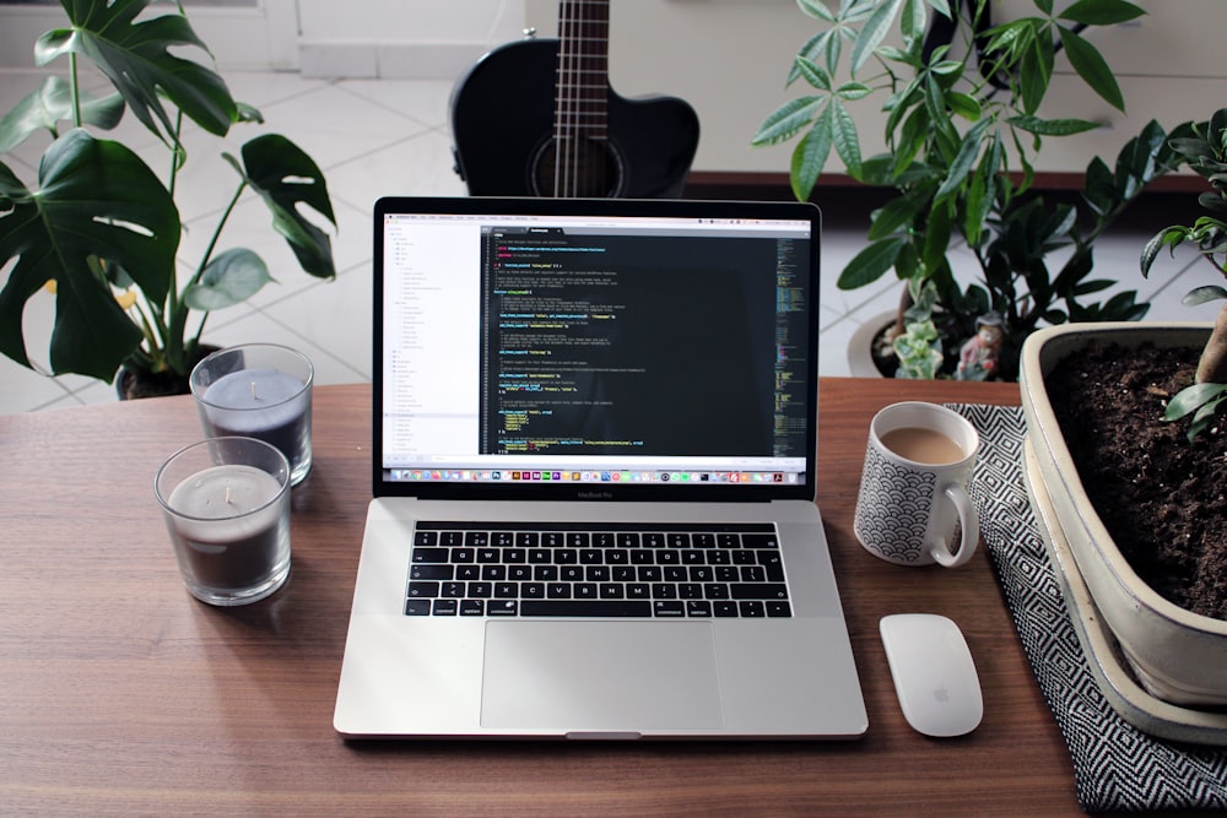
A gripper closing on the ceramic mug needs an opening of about 0.08 meters.
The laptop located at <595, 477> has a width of 0.32 meters.
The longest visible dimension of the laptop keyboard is 0.27 meters.
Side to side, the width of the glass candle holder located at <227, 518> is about 0.09 meters.
